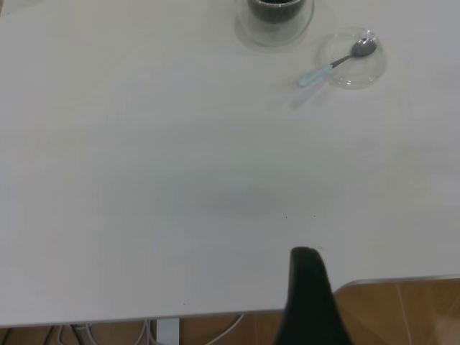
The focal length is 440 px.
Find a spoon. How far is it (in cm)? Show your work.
Location: (364, 47)
Edge pixels: (298, 80), (374, 42)
Apparent span = √((374 - 298)² + (80 - 42)²) = 85 px
Actual span ≈ 11.5 cm
Depth = focal length · actual span / apparent span = 440 · 11.5 / 85 = 59.5 cm
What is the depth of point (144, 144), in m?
0.529
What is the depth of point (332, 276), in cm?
45.6
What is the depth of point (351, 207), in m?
0.488
